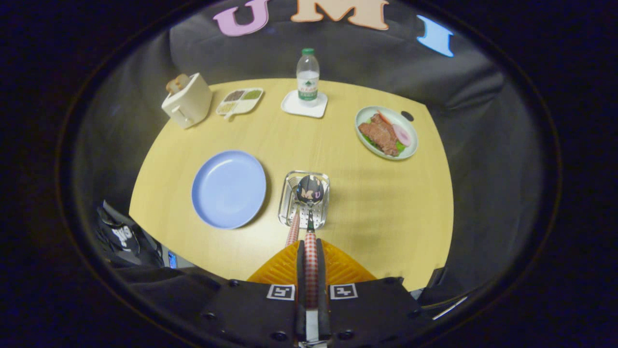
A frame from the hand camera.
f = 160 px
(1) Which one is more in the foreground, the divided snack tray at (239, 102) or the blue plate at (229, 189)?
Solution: The blue plate.
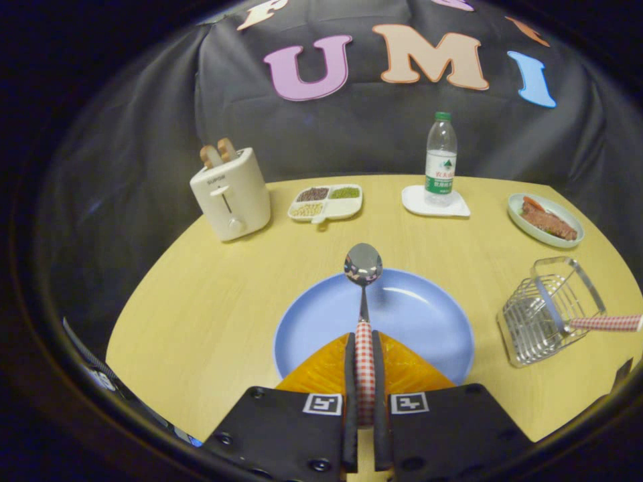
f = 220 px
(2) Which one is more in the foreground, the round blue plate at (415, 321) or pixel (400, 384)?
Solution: Pixel (400, 384).
